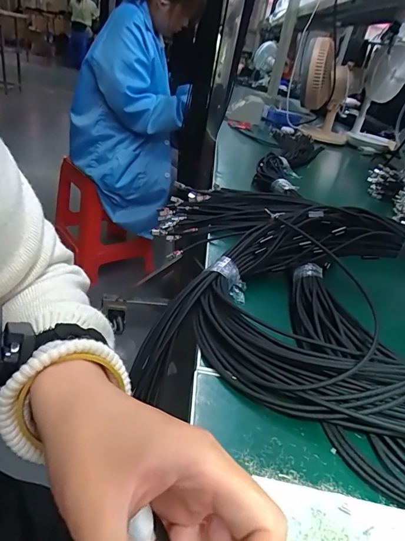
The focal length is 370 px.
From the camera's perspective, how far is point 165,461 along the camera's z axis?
0.14m

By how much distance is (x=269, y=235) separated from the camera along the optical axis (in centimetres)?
45.7

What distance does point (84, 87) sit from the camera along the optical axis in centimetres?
139.5

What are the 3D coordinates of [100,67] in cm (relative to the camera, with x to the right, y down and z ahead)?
(-35.9, -71.2, 131.2)

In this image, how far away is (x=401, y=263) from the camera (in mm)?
591

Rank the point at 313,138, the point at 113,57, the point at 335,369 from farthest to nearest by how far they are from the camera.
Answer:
the point at 313,138, the point at 113,57, the point at 335,369

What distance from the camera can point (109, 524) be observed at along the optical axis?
5.13 inches

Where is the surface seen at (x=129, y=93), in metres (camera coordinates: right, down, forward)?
(-0.255, -0.621, 1.311)

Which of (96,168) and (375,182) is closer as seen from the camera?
(375,182)

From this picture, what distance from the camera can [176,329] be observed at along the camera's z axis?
379 millimetres

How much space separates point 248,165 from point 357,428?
124.0cm

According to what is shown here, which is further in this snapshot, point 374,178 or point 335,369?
point 374,178

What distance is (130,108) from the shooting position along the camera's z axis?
1356mm

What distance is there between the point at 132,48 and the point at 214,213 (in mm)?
978

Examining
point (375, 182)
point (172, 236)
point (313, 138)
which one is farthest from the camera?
point (313, 138)

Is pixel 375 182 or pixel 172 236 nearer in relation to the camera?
pixel 172 236

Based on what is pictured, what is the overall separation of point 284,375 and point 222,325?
73mm

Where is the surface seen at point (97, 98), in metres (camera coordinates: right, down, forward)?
(-0.392, -0.643, 1.394)

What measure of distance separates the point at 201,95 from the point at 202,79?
0.227 feet

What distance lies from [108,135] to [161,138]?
8.30 inches

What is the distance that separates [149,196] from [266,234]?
3.843 ft

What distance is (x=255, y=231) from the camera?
46.3 cm

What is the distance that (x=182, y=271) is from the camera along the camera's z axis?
1.50m
